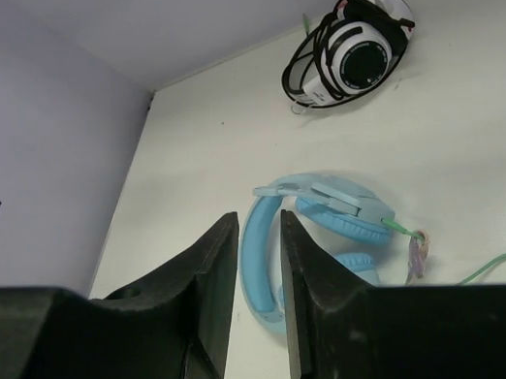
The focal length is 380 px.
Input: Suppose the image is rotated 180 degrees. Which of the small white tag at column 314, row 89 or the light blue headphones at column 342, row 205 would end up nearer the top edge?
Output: the light blue headphones
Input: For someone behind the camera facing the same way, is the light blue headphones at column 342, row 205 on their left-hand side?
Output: no
